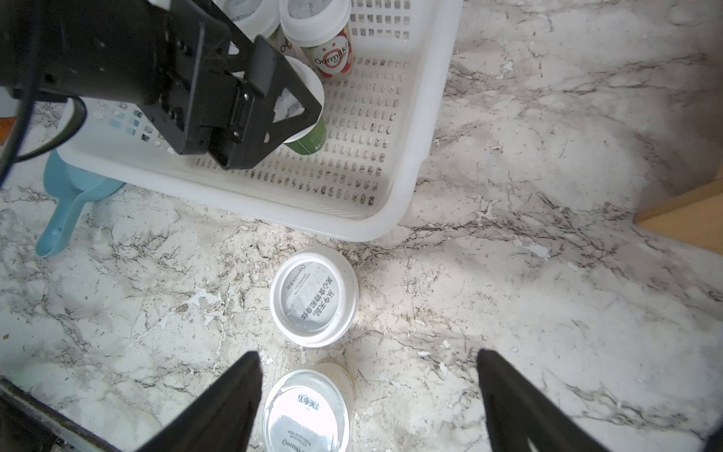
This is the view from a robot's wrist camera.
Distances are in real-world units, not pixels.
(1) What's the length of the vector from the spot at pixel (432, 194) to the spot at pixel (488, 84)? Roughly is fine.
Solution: 13 centimeters
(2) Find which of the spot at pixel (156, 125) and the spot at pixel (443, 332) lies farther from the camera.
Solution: The spot at pixel (443, 332)
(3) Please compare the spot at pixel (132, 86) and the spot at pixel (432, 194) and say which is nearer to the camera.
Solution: The spot at pixel (132, 86)
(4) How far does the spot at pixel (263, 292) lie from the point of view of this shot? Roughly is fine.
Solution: 29 centimeters
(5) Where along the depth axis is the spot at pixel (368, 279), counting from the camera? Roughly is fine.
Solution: 27 centimeters
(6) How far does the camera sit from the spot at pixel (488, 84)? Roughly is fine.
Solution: 28 centimeters
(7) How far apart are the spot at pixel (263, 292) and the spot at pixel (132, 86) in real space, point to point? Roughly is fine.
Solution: 21 centimeters
